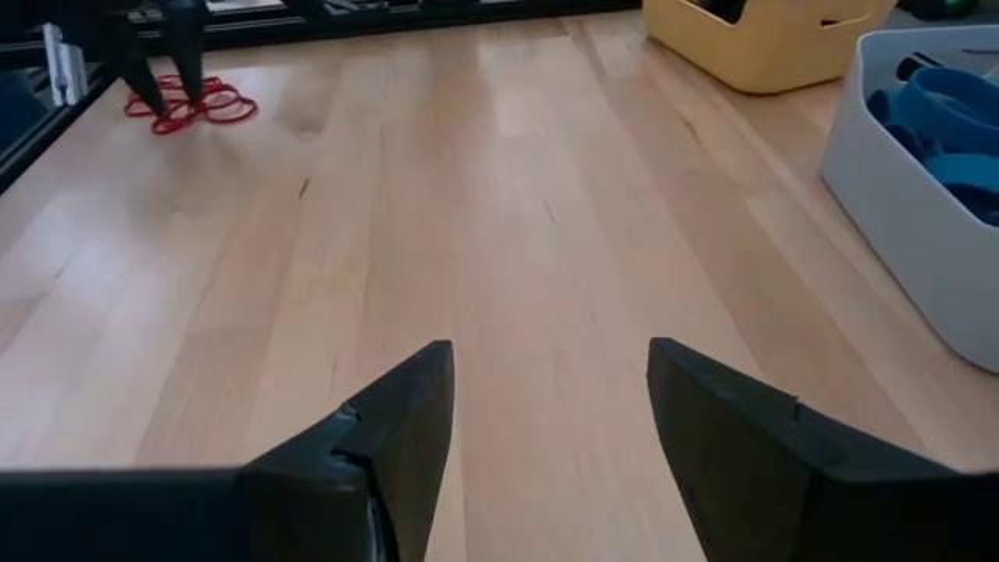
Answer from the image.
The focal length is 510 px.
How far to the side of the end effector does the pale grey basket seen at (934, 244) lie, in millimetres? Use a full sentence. The lateral shift required before the jaws line up with the pale grey basket seen at (934, 244) is 192 millimetres to the right.
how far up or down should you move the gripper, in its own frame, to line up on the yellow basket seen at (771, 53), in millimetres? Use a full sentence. The gripper's vertical error to the yellow basket seen at (771, 53), expressed in its own frame, is 84 millimetres up.
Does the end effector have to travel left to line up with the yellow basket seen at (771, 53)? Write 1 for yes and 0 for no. 0
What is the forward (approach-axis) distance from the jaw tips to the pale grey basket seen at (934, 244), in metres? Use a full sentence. Only counting the approach direction, the pale grey basket seen at (934, 244) is forward of the fingertip plane by 0.132 metres.
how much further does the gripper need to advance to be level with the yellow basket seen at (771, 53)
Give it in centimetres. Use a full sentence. In the gripper's forward direction, the gap from the tips to the yellow basket seen at (771, 53) measures 32.4 centimetres.
